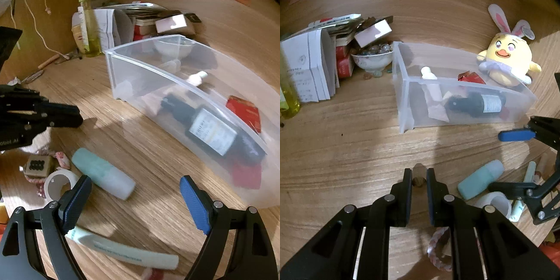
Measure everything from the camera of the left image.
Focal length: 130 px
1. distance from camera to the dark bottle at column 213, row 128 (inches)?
3.8 in
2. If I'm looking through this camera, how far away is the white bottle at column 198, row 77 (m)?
0.190 m
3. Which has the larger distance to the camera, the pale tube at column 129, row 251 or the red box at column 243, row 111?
the red box
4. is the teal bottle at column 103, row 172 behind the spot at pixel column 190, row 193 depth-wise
yes
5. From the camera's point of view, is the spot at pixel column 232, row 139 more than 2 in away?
yes
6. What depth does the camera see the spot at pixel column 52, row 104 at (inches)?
5.0 in
